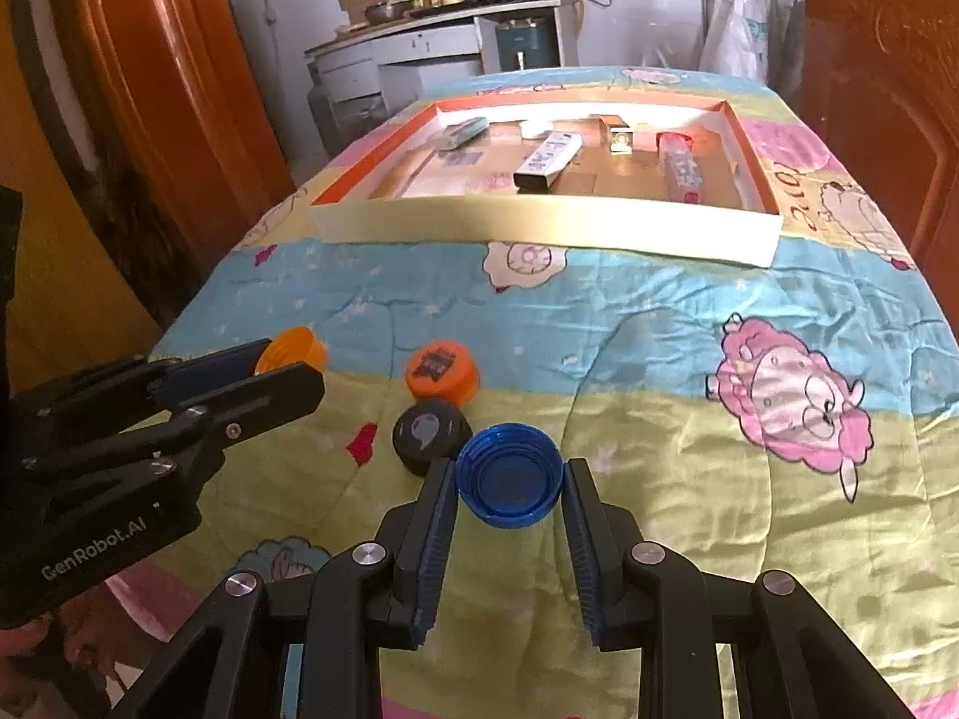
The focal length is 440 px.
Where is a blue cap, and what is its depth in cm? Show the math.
Location: (511, 468)
Edge pixels: (509, 423), (509, 528)
Size in pixels = 528 − 423 = 105 px
Real size ≈ 3.0 cm
Distance = focal length × real size ÷ size in pixels = 440 × 3.0 ÷ 105 = 12.6 cm
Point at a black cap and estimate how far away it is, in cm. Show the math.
Location: (433, 430)
Edge pixels: (398, 453), (462, 415)
Size in pixels = √((462 − 398)² + (453 − 415)²) = 74 px
Real size ≈ 2.9 cm
Distance = focal length × real size ÷ size in pixels = 440 × 2.9 ÷ 74 = 17.2 cm
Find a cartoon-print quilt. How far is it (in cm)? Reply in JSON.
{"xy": [792, 417], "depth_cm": 14.7}
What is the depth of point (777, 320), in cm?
18.0
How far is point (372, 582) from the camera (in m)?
0.071
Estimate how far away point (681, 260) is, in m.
0.213
